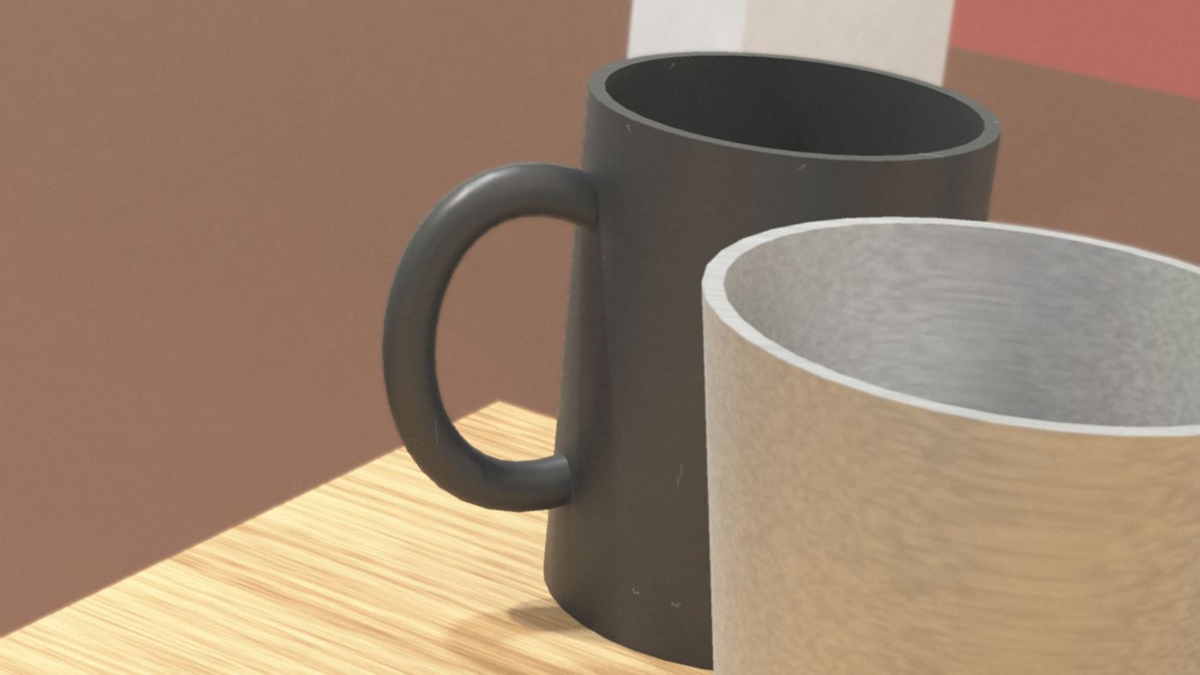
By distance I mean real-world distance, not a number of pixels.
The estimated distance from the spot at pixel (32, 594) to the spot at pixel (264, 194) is 1.38m.
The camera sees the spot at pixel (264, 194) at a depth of 3.67m.
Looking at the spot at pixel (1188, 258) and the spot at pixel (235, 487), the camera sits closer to the spot at pixel (235, 487).
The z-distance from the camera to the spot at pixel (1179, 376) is 0.38m.
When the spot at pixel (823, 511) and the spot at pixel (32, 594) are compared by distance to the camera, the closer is the spot at pixel (823, 511).
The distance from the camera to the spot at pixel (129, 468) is 2.68m.
